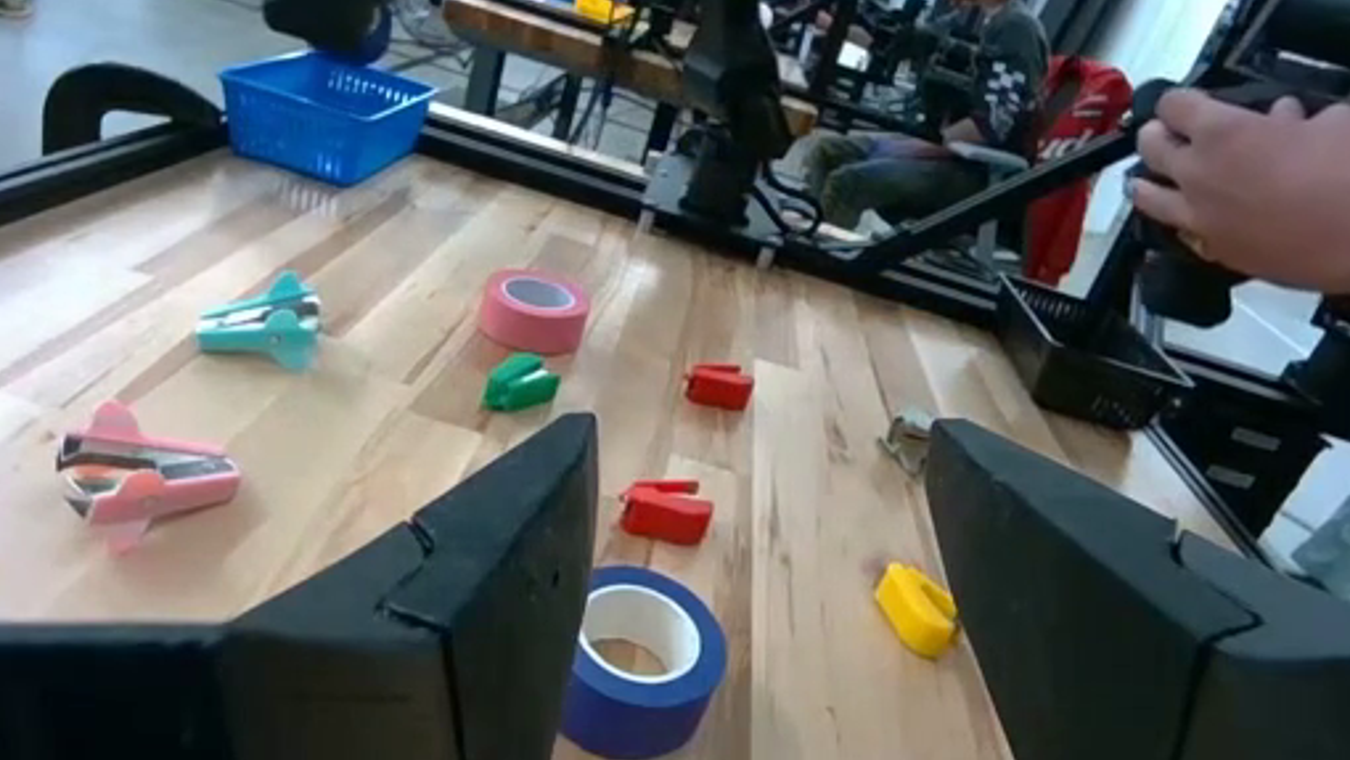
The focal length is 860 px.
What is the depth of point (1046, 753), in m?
0.080
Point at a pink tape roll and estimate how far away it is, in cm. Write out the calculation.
Location: (533, 316)
Edge pixels: (482, 300), (583, 322)
Span in the image = √((583 − 482)² + (322 − 300)²) = 103 px
True span ≈ 6.0 cm
Depth = focal length × true span / span in the image = 860 × 6.0 / 103 = 50.1 cm
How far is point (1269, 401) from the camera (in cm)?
82.8
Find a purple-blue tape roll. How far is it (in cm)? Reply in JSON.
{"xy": [631, 713], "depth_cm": 27.3}
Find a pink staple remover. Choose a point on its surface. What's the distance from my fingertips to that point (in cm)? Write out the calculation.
Where the fingertips would meet: pixel (774, 473), depth ≈ 11.0 cm
Pink staple remover: pixel (144, 477), depth ≈ 30.3 cm
Forward = object depth − fingertip depth = 30.3 − 11.0 = 19.3 cm
Right of the fingertips ≈ -20.6 cm
Down from the fingertips ≈ 3.6 cm
Straight-line distance = √(forward² + right² + down²) = √(19.3² + (-20.6)² + 3.6²) = 28.5 cm
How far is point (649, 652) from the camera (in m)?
0.316
